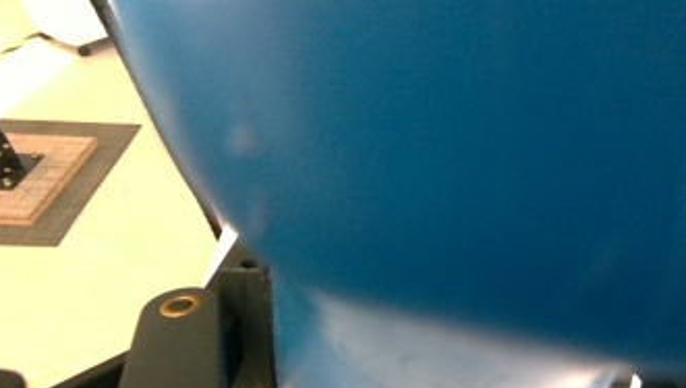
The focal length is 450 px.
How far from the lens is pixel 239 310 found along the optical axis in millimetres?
84

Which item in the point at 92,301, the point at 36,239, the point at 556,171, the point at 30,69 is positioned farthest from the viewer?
the point at 30,69

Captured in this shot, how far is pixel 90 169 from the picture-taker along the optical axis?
46.06 inches

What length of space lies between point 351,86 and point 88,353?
94.1cm

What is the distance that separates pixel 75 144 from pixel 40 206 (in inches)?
8.37

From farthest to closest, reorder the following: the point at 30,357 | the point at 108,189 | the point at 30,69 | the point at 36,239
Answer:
1. the point at 30,69
2. the point at 108,189
3. the point at 36,239
4. the point at 30,357

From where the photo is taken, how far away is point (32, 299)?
89.6cm

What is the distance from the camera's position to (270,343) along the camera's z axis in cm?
8.5

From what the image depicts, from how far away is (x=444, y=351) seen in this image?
0.06m

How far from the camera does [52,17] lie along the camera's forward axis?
1.45 metres

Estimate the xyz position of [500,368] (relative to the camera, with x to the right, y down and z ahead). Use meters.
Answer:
(0.023, 0.026, 0.064)

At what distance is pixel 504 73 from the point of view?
0.138ft

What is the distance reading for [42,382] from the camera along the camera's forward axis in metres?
0.78

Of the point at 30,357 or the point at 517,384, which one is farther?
the point at 30,357

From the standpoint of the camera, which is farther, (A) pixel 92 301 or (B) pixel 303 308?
(A) pixel 92 301

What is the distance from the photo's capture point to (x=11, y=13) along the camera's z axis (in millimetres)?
1616

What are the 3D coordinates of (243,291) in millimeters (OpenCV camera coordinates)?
(-18, 18, 83)

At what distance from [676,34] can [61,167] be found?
4.263 ft

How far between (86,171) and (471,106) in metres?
1.30

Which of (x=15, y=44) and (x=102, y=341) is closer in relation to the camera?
(x=102, y=341)

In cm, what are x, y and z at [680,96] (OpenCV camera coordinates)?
(3.0, -0.9, 3.9)

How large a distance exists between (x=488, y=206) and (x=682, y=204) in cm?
2.0

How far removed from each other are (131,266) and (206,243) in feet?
0.51
